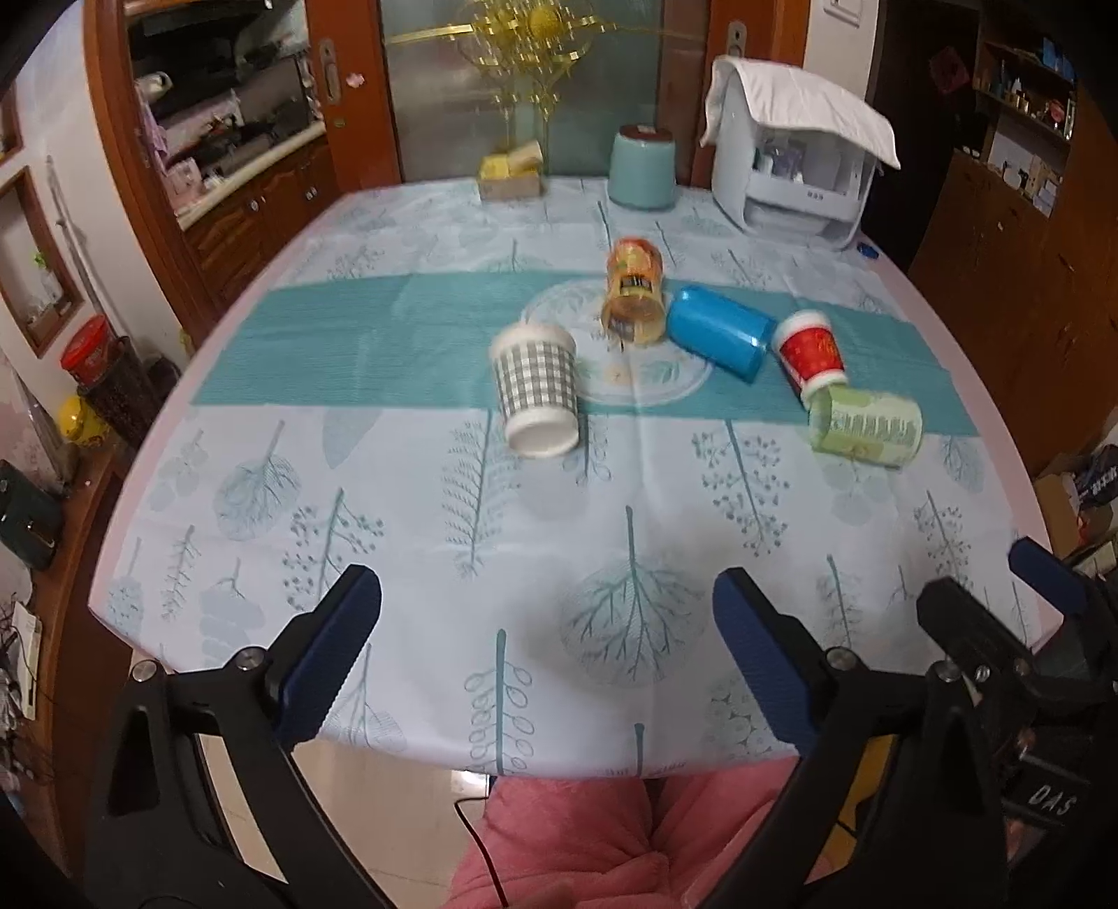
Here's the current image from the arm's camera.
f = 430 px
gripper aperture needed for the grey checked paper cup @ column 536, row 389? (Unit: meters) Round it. 0.06m.
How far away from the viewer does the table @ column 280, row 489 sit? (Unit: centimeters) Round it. 33cm.
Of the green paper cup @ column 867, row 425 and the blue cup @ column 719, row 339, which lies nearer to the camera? The green paper cup.
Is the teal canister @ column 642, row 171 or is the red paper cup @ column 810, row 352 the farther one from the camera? The teal canister.
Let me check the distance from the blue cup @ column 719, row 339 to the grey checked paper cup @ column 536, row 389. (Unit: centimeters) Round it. 20cm.
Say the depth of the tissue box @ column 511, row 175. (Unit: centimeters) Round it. 64cm.
